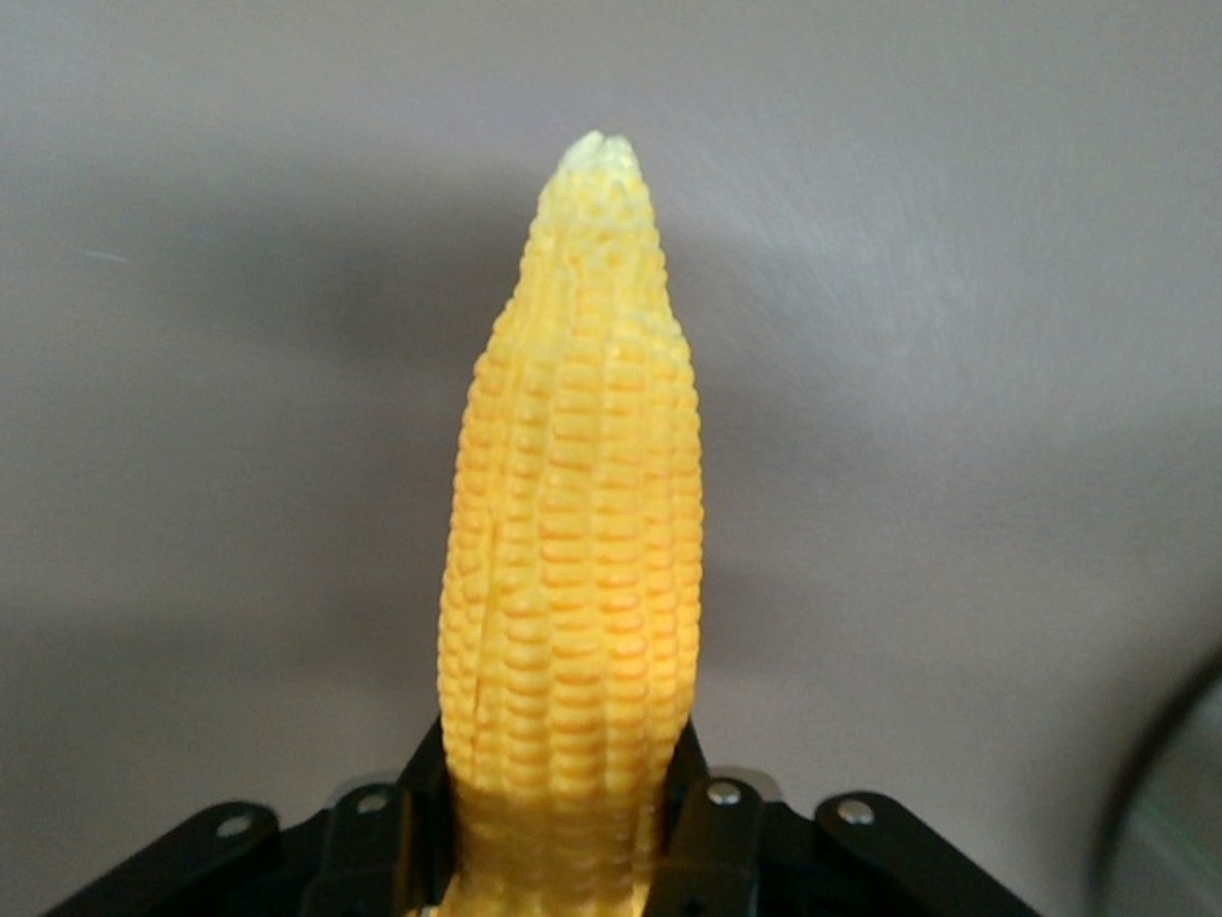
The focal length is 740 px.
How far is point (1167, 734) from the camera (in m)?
0.195
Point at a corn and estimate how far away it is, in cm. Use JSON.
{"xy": [569, 587], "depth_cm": 12.0}
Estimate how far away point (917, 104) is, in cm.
16.1
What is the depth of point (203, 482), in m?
0.187
